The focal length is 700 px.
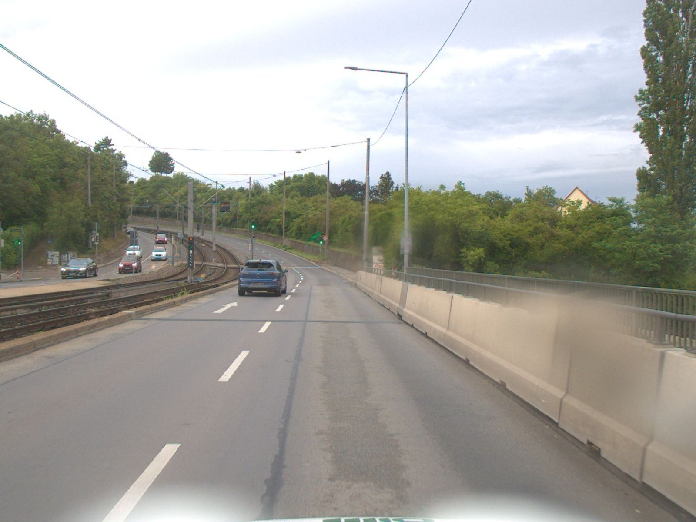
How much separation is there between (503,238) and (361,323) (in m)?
31.7

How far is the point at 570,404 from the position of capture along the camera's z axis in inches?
258

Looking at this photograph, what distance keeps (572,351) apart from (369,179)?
5427 centimetres

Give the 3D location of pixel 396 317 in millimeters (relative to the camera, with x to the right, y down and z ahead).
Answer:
(1289, 1423, 18504)

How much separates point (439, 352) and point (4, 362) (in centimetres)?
666

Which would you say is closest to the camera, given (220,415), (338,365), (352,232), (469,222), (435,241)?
(220,415)

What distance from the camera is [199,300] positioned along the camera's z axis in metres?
24.3

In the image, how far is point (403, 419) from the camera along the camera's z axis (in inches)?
267

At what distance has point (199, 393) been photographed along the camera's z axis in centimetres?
800

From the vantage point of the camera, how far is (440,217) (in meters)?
43.2

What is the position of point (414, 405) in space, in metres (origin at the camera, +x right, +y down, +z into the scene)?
(0.70, 1.45, 7.42)

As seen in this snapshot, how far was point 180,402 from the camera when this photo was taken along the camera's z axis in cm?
741

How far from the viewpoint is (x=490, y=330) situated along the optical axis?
390 inches

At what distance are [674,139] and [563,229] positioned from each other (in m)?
11.9

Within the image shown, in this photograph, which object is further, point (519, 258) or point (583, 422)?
point (519, 258)

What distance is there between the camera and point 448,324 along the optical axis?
42.2 ft

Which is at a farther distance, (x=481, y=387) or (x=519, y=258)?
(x=519, y=258)

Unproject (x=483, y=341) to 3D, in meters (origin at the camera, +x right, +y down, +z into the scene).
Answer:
(1.97, 1.11, 10.21)

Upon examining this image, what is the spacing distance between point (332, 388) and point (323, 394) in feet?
1.27

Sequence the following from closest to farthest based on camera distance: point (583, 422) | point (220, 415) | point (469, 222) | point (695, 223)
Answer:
point (583, 422)
point (220, 415)
point (469, 222)
point (695, 223)

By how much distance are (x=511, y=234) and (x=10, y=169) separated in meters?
56.0

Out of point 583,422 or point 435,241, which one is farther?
point 435,241

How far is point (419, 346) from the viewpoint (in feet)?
40.8
